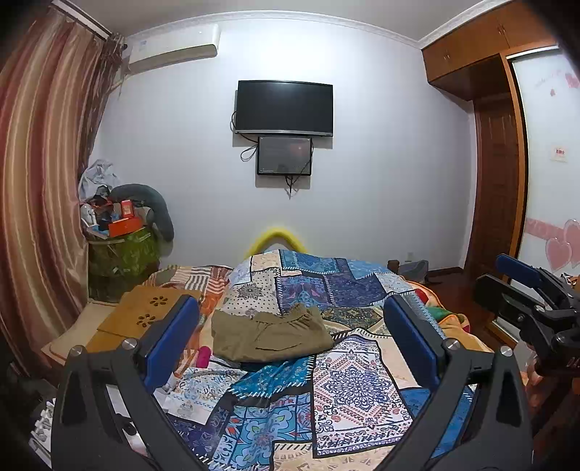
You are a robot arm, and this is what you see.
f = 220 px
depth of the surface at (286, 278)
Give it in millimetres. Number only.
867
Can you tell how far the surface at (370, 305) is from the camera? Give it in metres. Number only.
0.717
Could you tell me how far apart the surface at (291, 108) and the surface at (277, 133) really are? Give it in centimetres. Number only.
22.6
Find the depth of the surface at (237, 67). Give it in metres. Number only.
1.370
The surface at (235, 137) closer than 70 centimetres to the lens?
No
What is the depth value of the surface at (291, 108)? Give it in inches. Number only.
57.1
